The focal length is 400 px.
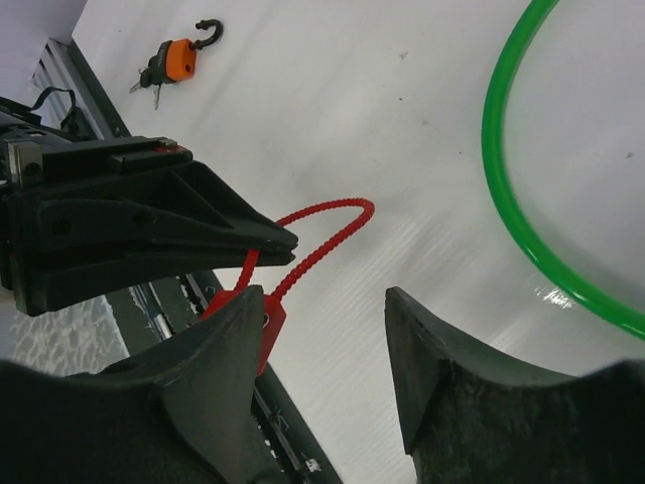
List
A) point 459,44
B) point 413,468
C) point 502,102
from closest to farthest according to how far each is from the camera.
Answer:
point 413,468
point 502,102
point 459,44

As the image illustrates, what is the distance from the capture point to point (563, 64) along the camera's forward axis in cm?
24.7

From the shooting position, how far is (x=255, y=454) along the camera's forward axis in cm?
34.9

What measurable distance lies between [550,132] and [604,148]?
0.03 meters

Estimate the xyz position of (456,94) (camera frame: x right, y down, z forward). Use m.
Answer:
(0.094, -0.110, 0.284)

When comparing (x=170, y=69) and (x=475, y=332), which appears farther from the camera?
(x=170, y=69)

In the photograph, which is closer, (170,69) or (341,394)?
(341,394)

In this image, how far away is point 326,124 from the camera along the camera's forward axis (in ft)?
1.13

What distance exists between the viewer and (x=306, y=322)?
0.34 m

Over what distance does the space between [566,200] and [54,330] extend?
2.150 feet

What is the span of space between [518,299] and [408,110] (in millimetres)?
160

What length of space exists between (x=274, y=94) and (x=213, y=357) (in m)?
0.34

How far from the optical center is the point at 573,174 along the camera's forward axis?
23.9 centimetres

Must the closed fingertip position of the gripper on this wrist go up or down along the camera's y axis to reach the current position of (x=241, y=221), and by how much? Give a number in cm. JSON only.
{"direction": "up", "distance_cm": 3.3}

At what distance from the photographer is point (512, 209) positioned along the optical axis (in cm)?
24.8

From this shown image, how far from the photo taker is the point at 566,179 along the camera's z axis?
24.0 cm

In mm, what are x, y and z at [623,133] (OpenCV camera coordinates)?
(173, -66, 227)

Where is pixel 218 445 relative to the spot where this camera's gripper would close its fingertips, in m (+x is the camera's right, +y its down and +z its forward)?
(-0.023, 0.026, -0.062)

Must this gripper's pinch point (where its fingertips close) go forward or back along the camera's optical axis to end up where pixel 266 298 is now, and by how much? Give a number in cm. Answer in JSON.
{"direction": "forward", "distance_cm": 2.1}

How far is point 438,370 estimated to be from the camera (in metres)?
0.08

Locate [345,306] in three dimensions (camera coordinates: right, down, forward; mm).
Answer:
(15, 47, 316)

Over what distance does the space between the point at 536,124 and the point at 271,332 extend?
0.21 metres

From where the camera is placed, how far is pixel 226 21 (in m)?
0.43

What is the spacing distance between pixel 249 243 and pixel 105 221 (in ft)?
0.22

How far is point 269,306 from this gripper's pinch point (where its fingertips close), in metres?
0.03

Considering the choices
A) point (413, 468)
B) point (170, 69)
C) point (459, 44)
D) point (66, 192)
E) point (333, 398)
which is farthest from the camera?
point (170, 69)

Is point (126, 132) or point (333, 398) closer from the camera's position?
point (333, 398)
